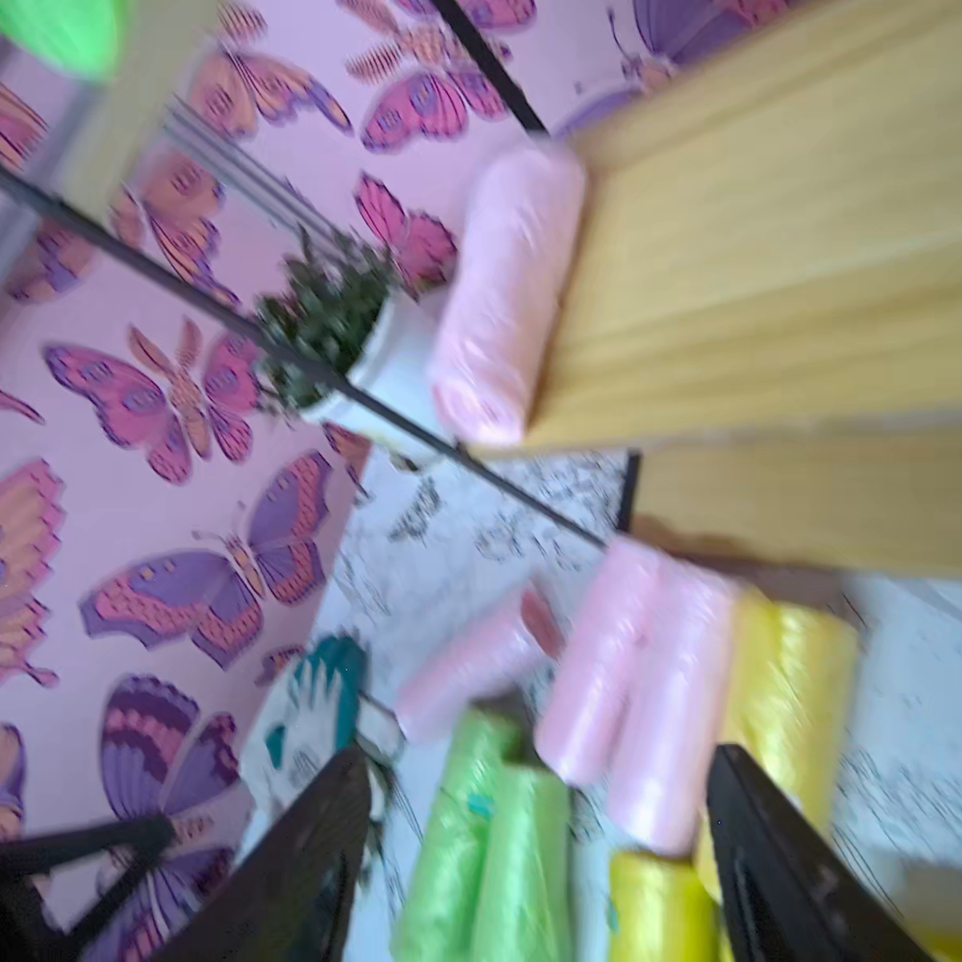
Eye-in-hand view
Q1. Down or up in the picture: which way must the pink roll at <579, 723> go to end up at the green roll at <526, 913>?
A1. down

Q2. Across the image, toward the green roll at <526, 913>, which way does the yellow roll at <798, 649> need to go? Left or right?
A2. left

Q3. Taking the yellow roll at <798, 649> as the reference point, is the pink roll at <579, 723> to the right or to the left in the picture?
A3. left

